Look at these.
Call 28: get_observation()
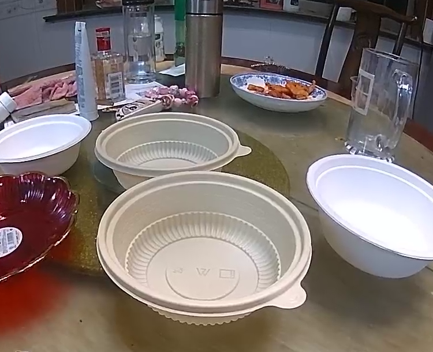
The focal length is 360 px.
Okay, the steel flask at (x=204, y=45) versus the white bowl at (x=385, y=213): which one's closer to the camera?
the white bowl
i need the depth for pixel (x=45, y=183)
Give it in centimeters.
around 32.0 cm
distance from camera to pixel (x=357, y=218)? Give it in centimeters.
around 33.1 cm
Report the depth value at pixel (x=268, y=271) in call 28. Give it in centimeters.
around 26.3 cm
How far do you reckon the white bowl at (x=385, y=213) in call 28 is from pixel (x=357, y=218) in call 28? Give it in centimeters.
around 3.3 cm
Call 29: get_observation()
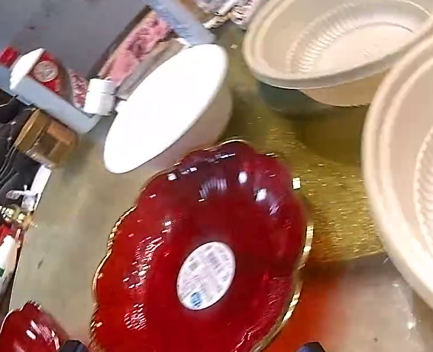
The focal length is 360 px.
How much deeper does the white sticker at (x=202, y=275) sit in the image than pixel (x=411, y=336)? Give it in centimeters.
around 6.3 cm
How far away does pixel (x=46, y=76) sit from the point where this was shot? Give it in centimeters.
around 45.7 cm
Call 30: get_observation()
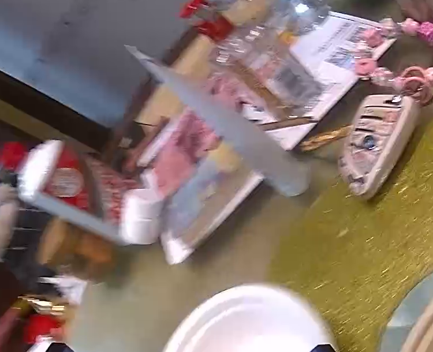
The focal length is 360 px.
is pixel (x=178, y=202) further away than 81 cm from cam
no
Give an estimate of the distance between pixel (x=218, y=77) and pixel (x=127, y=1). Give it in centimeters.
around 121.9 cm
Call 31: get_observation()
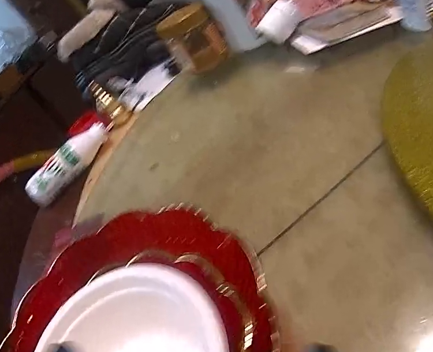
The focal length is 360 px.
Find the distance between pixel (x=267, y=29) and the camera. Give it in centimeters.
around 41.4 cm
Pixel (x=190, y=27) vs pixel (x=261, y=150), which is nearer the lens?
pixel (x=261, y=150)
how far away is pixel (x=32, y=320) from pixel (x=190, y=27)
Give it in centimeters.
around 37.5 cm
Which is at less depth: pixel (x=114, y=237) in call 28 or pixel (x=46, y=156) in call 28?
pixel (x=114, y=237) in call 28
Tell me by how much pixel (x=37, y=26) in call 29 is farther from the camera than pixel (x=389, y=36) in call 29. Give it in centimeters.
around 131.7 cm
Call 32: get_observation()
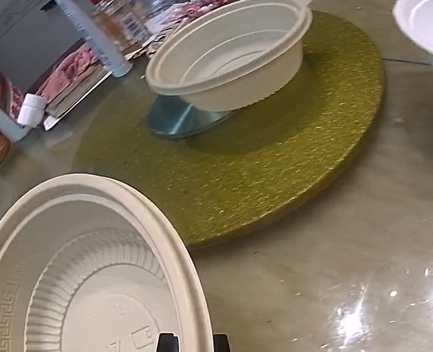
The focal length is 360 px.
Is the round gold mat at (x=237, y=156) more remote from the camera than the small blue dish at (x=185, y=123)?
no
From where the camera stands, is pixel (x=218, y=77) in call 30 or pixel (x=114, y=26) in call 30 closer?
pixel (x=218, y=77) in call 30
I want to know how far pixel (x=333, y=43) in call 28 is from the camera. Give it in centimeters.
around 155.0 cm
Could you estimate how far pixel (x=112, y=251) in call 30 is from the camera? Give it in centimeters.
around 42.2 cm
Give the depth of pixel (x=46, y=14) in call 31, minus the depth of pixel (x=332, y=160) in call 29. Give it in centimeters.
116.6 cm
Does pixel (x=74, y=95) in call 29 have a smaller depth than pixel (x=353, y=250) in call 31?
no
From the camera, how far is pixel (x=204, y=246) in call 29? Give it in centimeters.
around 22.7 cm
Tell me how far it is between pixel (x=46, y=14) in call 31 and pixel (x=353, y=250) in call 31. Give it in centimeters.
around 164.6 cm
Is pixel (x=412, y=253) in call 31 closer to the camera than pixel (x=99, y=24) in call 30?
yes
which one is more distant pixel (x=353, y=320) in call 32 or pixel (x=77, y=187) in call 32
pixel (x=353, y=320) in call 32
